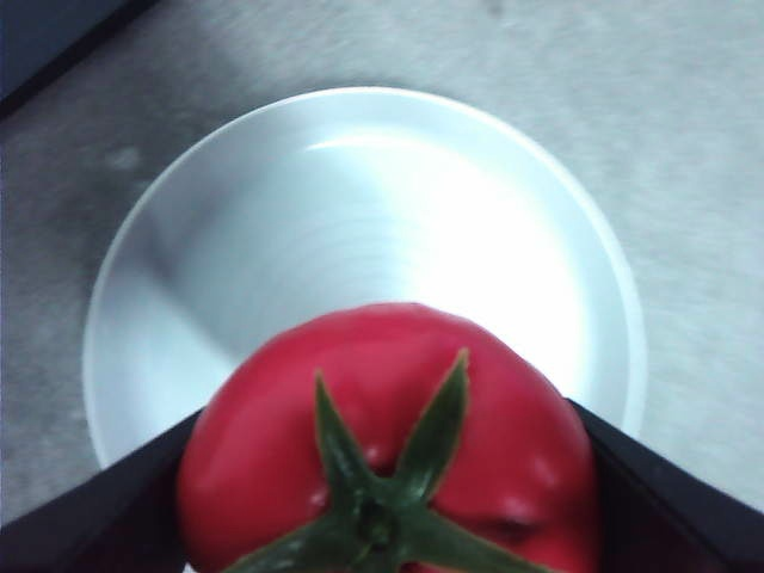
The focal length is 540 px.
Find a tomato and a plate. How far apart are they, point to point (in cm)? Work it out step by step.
Tomato: pixel (394, 458), depth ~ 8.8 cm
Plate: pixel (180, 239), depth ~ 18.2 cm
Offset in the image plane ~ 8.3 cm
Depth offset = 18.2 - 8.8 = 9.4 cm
Straight-line distance = sqrt(offset in the image plane**2 + depth offset**2) = sqrt(8.3**2 + 9.4**2) = 12.5 cm
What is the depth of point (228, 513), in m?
0.09
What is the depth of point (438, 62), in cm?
20.3
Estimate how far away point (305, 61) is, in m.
0.20
